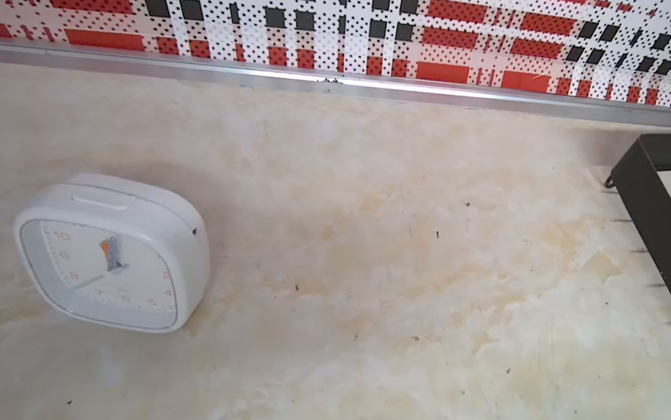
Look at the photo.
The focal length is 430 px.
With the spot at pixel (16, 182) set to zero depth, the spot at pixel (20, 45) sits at 104 millimeters.
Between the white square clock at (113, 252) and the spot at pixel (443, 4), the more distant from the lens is the spot at pixel (443, 4).
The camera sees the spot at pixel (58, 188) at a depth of 289 millimeters.
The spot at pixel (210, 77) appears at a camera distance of 509 millimeters.
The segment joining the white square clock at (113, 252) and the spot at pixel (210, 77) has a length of 270 millimeters.
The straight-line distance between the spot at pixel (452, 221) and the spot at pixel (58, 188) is 280 millimeters.
